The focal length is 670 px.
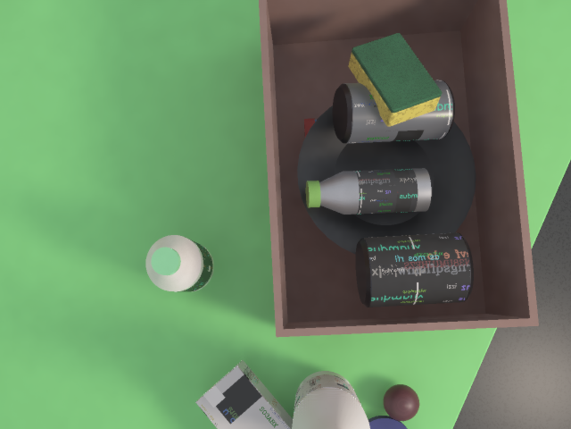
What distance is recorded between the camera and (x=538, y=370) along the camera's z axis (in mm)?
1670

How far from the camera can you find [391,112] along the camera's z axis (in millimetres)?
699

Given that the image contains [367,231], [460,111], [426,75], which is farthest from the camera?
[460,111]

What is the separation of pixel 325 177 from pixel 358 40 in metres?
0.214

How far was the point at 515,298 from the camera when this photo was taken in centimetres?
72.2

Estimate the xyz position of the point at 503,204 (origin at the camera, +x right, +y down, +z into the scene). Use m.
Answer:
(0.237, -0.011, 0.743)

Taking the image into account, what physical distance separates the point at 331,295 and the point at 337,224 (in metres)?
0.117

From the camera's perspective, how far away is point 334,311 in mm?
850

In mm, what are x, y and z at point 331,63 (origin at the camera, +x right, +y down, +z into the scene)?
(60, -198, 888)

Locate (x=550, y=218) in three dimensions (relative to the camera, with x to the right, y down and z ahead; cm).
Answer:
(66.0, 1.0, 171.2)

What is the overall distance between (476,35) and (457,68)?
75mm

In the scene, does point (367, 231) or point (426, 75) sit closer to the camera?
point (426, 75)

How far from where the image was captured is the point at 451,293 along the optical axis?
0.700m

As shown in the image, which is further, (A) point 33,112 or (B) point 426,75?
(A) point 33,112

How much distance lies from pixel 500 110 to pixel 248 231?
13.23 inches

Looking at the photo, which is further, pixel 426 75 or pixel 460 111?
pixel 460 111

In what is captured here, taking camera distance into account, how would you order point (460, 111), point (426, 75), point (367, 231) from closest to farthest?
point (426, 75)
point (367, 231)
point (460, 111)

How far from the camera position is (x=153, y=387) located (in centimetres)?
84.9

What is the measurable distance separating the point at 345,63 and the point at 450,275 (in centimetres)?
33.8

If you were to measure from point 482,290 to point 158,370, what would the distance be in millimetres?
420

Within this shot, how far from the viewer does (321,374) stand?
81.4cm

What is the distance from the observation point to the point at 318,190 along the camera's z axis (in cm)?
74.7

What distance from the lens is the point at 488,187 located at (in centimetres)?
79.9
